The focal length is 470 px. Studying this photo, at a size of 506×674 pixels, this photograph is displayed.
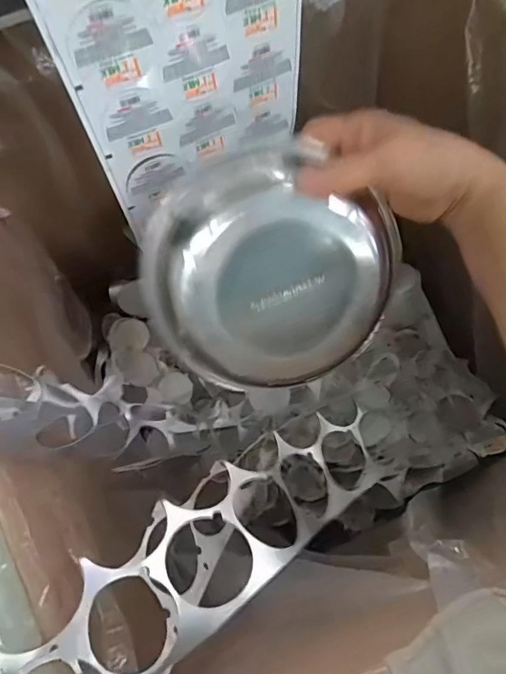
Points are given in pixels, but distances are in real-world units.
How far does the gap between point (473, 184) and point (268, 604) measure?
31.2 cm

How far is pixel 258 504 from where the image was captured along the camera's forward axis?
69.1cm

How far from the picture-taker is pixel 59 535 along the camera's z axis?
312mm

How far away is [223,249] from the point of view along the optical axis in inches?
12.93

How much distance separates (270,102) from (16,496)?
345 mm

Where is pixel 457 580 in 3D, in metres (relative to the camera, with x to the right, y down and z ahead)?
(0.130, 0.154, 0.300)

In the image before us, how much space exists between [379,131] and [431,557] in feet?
0.94

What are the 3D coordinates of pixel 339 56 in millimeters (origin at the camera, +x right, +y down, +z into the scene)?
(98, -320, 541)

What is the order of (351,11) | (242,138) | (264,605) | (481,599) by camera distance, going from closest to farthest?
1. (481,599)
2. (264,605)
3. (242,138)
4. (351,11)

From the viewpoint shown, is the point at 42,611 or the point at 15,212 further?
the point at 15,212

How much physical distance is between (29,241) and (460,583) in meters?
0.54

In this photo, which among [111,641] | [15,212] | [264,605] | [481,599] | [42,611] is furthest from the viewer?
[15,212]

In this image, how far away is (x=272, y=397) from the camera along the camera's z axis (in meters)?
0.63

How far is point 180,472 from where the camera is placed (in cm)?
53.8

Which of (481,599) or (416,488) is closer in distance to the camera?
(481,599)

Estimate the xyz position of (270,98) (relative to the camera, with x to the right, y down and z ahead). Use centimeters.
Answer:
(1.4, -19.4, 38.5)

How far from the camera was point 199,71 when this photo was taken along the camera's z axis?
0.34 meters

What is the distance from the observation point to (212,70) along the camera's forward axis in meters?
0.34

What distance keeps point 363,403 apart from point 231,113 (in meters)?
0.48

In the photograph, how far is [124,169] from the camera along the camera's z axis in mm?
378

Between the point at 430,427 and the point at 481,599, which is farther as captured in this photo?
the point at 430,427

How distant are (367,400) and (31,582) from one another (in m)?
0.54

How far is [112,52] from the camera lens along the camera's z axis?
0.30 m
